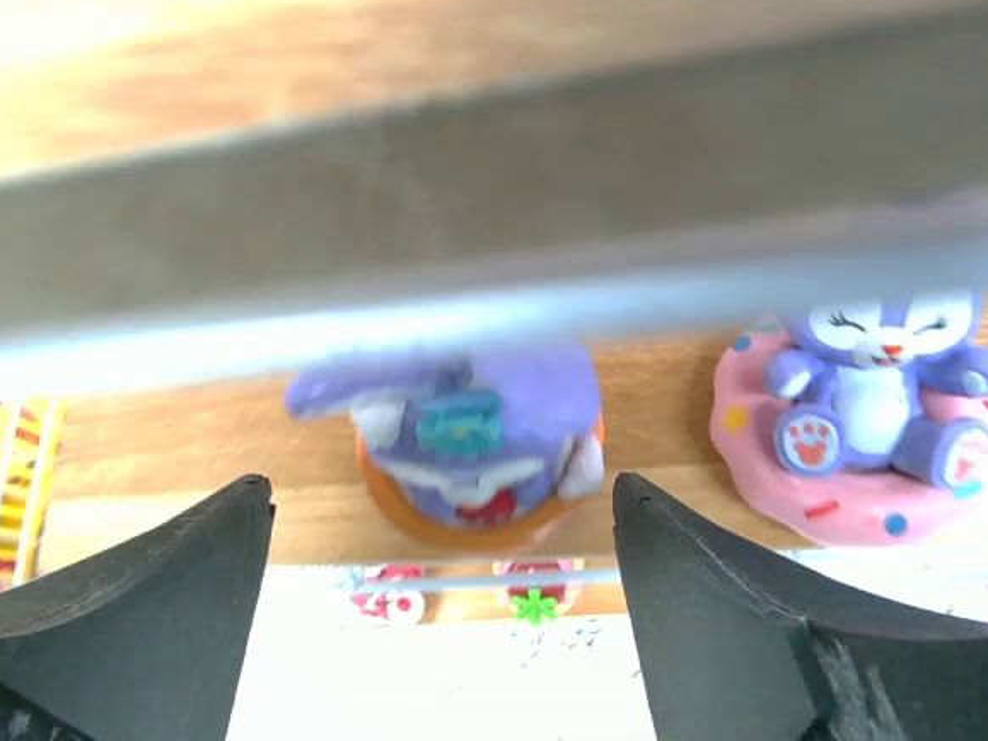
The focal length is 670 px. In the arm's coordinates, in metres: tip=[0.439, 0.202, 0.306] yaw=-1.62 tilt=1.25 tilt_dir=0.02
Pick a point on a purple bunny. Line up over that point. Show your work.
Purple bunny: at (855, 374)
Going straight down, the gripper lands at: (439, 491)
Offset right in the picture: about 0.089 m
Offset up in the picture: about 0.020 m
Picture right, in the arm's axes = (cos(yaw), sin(yaw)) = (cos(-1.62), sin(-1.62)) = (-0.049, -0.999)
Picture up, in the arm's axes = (-sin(yaw), cos(yaw)) = (0.999, -0.049)
Move = offset right * picture right + offset up * picture up = 0.089 * (-0.049, -0.999) + 0.020 * (0.999, -0.049) = (0.016, -0.090) m
Goal = tip + move = (0.439, 0.202) + (0.016, -0.090) = (0.455, 0.112) m
Length of the move = sqrt(0.016^2 + (-0.090)^2) = 0.091 m
Lined up before the move (within 0.02 m)? 0.091 >= 0.02, so no
